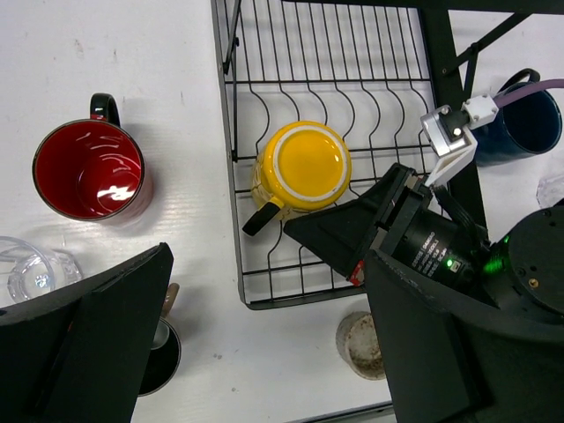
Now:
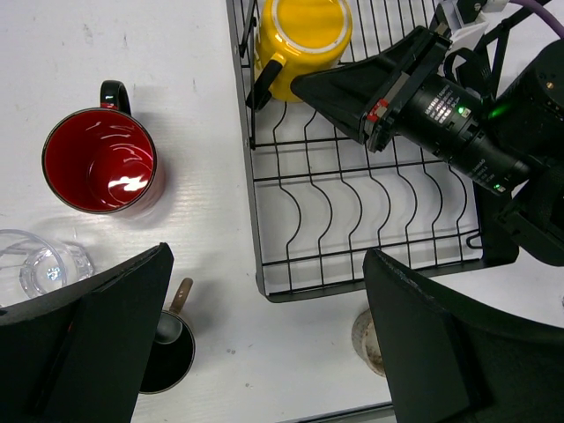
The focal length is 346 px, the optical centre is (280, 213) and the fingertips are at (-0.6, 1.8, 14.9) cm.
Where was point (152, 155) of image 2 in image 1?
[140, 165]
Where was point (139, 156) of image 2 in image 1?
[128, 166]
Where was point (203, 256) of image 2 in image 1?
[189, 263]
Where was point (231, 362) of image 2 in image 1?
[217, 367]
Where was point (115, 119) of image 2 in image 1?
[105, 130]
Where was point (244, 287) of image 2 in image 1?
[230, 293]
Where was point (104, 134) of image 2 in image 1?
[94, 144]
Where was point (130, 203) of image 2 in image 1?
[118, 210]
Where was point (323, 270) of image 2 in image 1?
[304, 279]
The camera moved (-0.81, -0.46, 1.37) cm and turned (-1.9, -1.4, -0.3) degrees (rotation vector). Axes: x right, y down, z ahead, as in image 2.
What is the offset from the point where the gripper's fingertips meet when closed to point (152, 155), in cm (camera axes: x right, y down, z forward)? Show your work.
In image 1: (140, 165)
Lens distortion: small
With the camera's turn undone = (140, 165) rotated by (1.9, 1.4, 0.3) degrees = (149, 153)
Shift in x = 149 - 152 = -3 px, too small to triangulate
Depth by eye ≈ 29.1 cm
Right of the camera ≈ -10.9 cm
Down from the camera ≈ -5.0 cm
From the fingertips = (right, down, depth) - fingertips = (-10.9, -5.0, 29.1) - (-0.6, 1.8, 14.9) = (-10.3, -6.8, 14.2) cm
Between the fingers? no
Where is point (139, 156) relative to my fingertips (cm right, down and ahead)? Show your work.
In image 1: (128, 166)
Lens distortion: small
With the camera's turn undone = (128, 166) rotated by (1.9, 1.4, 0.3) degrees = (138, 154)
Shift in y = 154 - 156 = -2 px, too small to triangulate
Depth by eye ≈ 36.4 cm
Right of the camera = (x - centre x) · depth / focal length = (139 - 280) · 36.4 / 346 = -14.8 cm
Down from the camera = (y - centre y) · depth / focal length = (156 - 213) · 36.4 / 346 = -6.0 cm
From the fingertips = (right, down, depth) - fingertips = (-14.8, -6.0, 36.4) - (-0.6, 1.8, 14.9) = (-14.2, -7.8, 21.5) cm
Between the fingers? no
